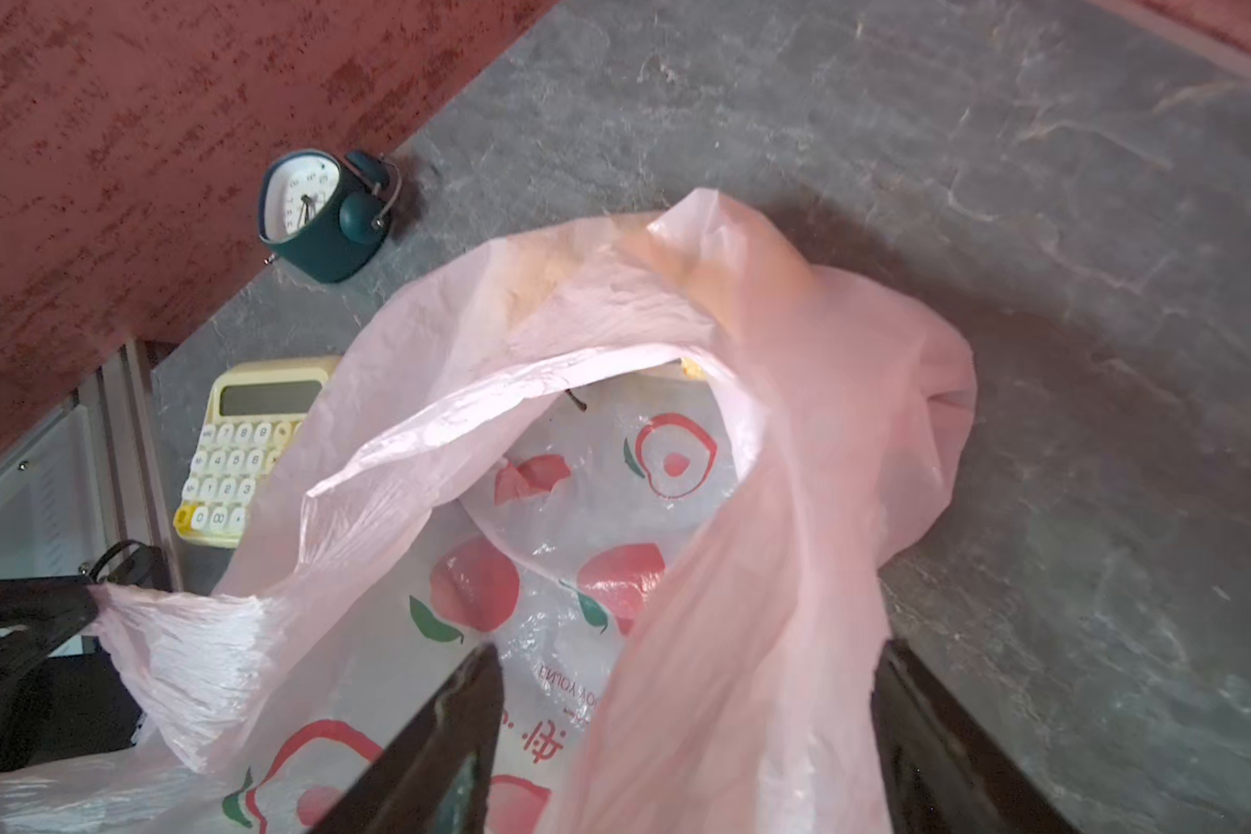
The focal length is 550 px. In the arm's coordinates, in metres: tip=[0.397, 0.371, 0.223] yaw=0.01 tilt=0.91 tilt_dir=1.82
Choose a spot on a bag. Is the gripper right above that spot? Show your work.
Bag: at (658, 529)
Going straight down, the gripper lands at: (792, 642)
Gap right in the picture: about -0.070 m
Gap up in the picture: about 0.055 m
Picture right, in the arm's axes = (cos(yaw), sin(yaw)) = (cos(0.01), sin(0.01)) = (1.000, 0.010)
Picture up, in the arm's axes = (-sin(yaw), cos(yaw)) = (-0.010, 1.000)
Move = gap right * picture right + gap up * picture up = -0.070 * (1.000, 0.010) + 0.055 * (-0.010, 1.000) = (-0.071, 0.054) m
Target = tip + move = (0.397, 0.371) + (-0.071, 0.054) = (0.326, 0.425) m
Distance to move = sqrt((-0.071)^2 + 0.054^2) = 0.089 m
Lined up (within 0.02 m)? 0.089 >= 0.02, so no
